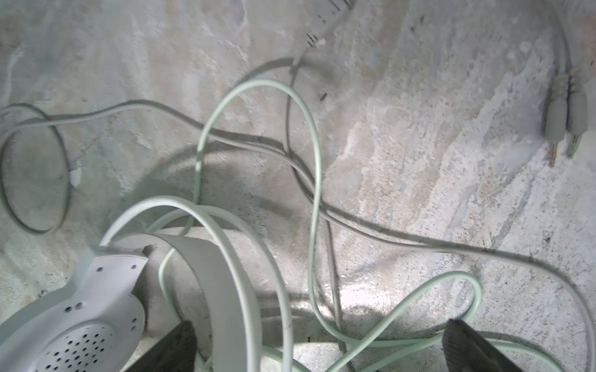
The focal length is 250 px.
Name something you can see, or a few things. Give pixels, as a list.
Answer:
- white cable (413, 247)
- green cable (315, 151)

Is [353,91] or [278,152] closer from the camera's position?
[353,91]

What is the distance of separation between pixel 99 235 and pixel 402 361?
286 millimetres

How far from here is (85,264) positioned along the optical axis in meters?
0.203

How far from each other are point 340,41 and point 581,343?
24.5 centimetres

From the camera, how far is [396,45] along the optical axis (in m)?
0.157

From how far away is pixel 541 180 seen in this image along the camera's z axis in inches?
5.67

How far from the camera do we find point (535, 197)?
0.146 meters

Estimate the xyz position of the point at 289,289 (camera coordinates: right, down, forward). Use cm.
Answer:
(-0.6, 7.9, 20.6)

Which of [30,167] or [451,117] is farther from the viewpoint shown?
[30,167]

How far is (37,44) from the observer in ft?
0.786

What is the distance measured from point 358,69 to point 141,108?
0.576 ft

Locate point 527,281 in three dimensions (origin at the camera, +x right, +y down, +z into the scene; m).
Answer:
(0.152, 0.060, 0.154)

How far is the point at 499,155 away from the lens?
0.149 metres

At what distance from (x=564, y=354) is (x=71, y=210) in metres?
0.416

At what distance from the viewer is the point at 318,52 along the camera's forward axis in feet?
0.563

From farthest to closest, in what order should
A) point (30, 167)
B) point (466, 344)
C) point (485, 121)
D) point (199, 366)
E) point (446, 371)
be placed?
point (30, 167) > point (199, 366) > point (446, 371) > point (485, 121) > point (466, 344)

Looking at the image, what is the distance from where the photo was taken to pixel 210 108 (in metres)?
0.202
